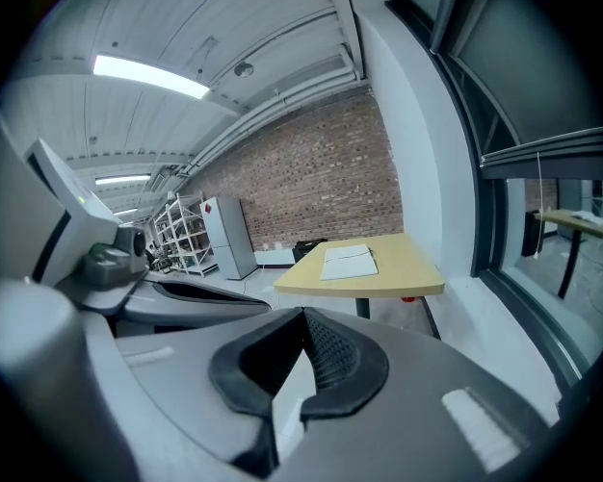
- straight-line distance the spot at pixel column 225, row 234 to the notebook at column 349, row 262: 1040 cm
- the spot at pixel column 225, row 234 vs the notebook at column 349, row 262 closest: the notebook at column 349, row 262
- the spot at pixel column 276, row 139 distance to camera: 916 cm
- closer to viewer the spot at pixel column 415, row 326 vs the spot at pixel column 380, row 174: the spot at pixel column 415, row 326
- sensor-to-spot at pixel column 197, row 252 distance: 1353 cm
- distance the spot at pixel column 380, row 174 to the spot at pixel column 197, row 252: 1746 cm
